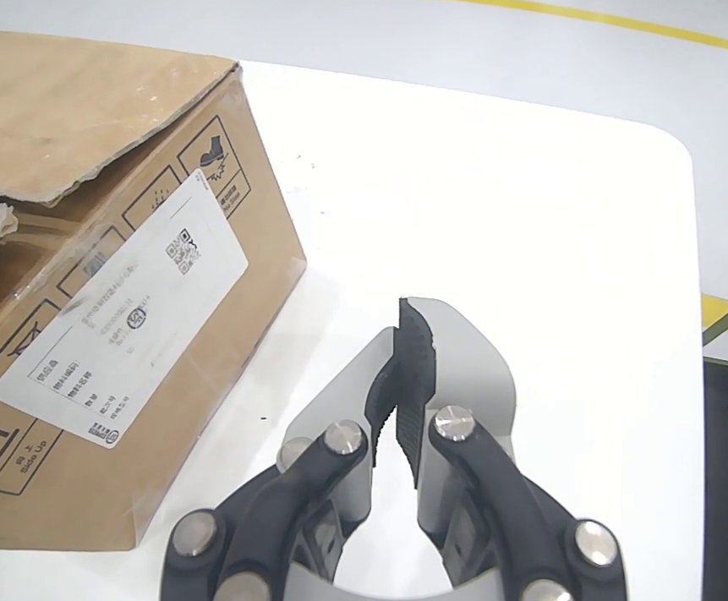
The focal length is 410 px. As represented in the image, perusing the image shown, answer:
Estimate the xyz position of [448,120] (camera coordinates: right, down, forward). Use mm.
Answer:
(85, -187, 425)

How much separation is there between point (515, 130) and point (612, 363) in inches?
10.20

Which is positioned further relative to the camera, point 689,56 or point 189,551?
point 689,56

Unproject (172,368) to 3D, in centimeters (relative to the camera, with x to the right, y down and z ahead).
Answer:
(-10.7, 3.8, 23.2)

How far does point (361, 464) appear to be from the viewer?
80 millimetres

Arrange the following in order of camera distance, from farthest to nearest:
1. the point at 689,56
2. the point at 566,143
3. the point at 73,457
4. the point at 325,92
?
1. the point at 689,56
2. the point at 325,92
3. the point at 566,143
4. the point at 73,457

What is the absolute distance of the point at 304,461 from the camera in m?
0.078

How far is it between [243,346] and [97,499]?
0.390 feet

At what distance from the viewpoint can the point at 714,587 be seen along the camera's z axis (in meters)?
0.553

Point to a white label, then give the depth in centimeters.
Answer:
[123, 307], 19.2 centimeters

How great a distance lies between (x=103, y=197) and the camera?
17.2 cm

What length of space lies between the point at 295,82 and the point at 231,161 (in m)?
0.317

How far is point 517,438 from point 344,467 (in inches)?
8.35

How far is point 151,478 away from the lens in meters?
0.241

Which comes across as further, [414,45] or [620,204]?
[414,45]

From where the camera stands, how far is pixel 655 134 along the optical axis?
38.7cm

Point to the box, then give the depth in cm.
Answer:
(49, 256), 15.9 cm

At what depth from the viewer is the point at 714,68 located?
4.775ft

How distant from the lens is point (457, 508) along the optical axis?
0.078 meters
